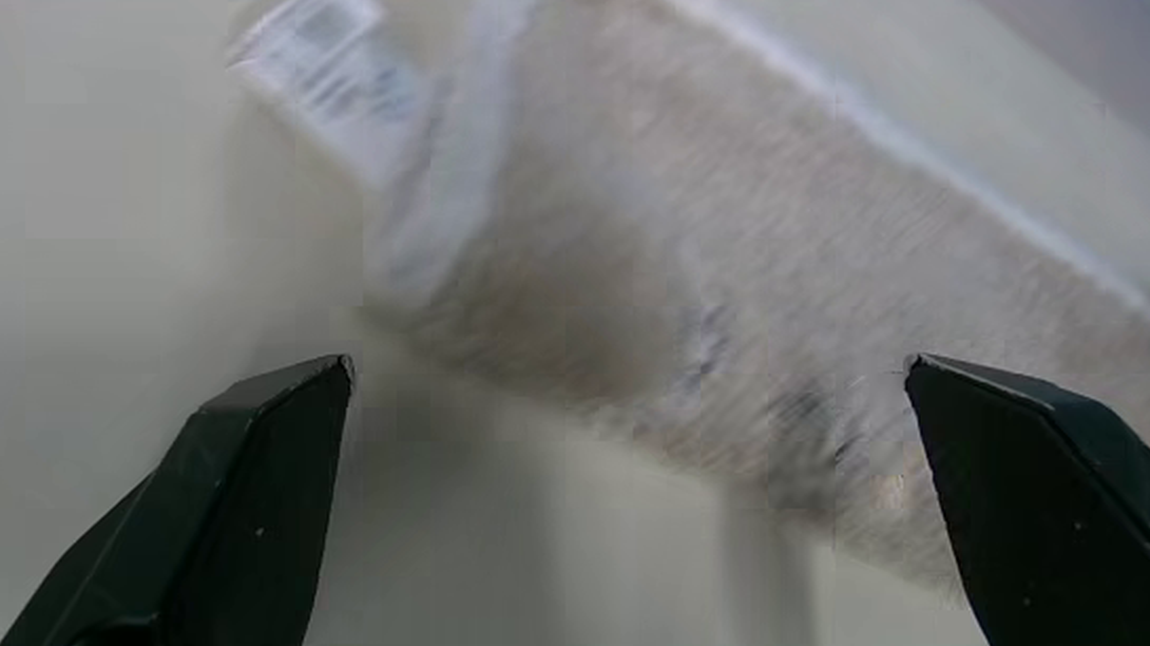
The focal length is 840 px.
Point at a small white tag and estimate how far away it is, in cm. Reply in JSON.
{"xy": [323, 39], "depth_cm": 13.3}
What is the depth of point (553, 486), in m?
0.122
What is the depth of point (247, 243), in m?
0.114
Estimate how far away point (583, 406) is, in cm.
12.8
